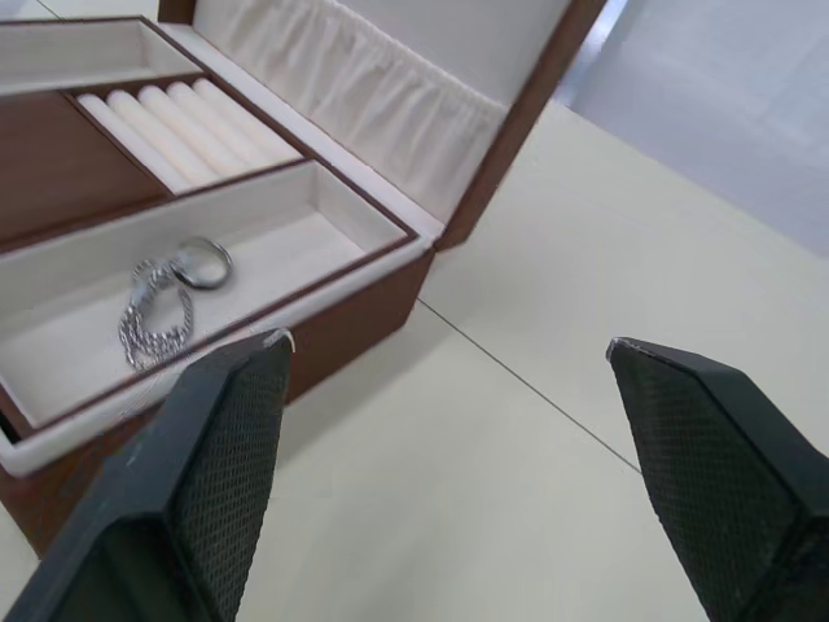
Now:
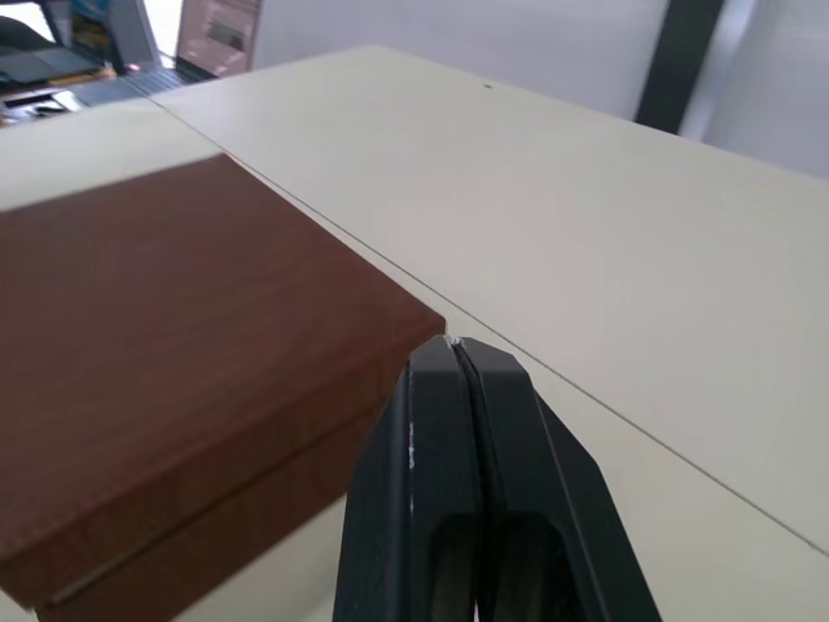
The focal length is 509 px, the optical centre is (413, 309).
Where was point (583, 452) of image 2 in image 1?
on the gripper
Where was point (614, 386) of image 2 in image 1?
[517, 362]
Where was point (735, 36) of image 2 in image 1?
[608, 28]
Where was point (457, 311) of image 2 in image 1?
hidden
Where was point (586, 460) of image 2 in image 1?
on the gripper
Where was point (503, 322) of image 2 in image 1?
hidden
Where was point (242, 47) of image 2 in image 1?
out of view
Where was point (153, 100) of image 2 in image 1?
out of view
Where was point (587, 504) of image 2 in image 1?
on the gripper
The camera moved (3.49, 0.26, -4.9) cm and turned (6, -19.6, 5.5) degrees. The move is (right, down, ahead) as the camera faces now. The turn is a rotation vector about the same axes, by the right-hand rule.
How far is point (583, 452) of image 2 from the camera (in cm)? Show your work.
In image 1: it moves with the camera, so can't triangulate
Depth by eye ~ 6.8 cm
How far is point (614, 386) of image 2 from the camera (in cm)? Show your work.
In image 1: (517, 362)
Lens distortion: small
Corrected for the turn = (517, 362) rotated by (-6, 19.6, -5.5) degrees = (733, 408)
Shift in x = 733 - 614 = 119 px
Pixels from centre = 733 - 413 = 320 px
Depth = (focal length * move right - pixels from centre * move ahead) / shift = (509 * 3.49 - 320 * (-4.9)) / 119 = (1776.41 - (-1568)) / 119 = 3344.41 / 119 = 28.1 cm
